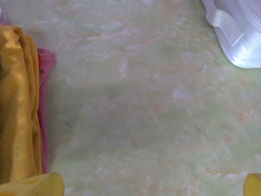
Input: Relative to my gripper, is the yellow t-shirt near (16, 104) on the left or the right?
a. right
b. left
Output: b
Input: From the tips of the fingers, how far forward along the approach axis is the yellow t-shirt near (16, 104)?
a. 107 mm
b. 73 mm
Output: a
